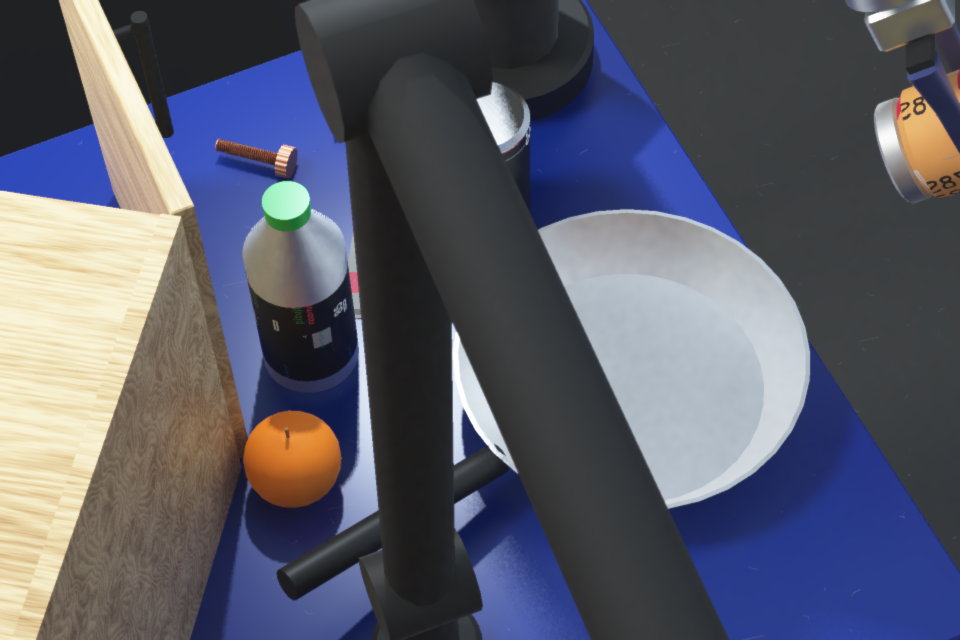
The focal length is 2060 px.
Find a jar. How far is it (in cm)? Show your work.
Location: (917, 146)
Edges: (891, 99), (941, 198)
Span in the image = sqrt((941 - 891)^2 + (198 - 99)^2) = 111 px
Physical span: about 7.0 cm
Distance = focal length * physical span / span in the image = 2060 * 7.0 / 111 = 129.9 cm
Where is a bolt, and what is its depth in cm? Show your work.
Location: (278, 159)
Edges: (216, 144), (295, 164)
Span in the image = sqrt((295 - 216)^2 + (164 - 144)^2) = 81 px
Physical span: about 6.3 cm
Distance = focal length * physical span / span in the image = 2060 * 6.3 / 81 = 160.2 cm
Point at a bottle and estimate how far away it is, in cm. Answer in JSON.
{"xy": [301, 292], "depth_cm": 132.5}
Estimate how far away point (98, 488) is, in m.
1.081
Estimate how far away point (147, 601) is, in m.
1.211
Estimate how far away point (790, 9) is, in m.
2.812
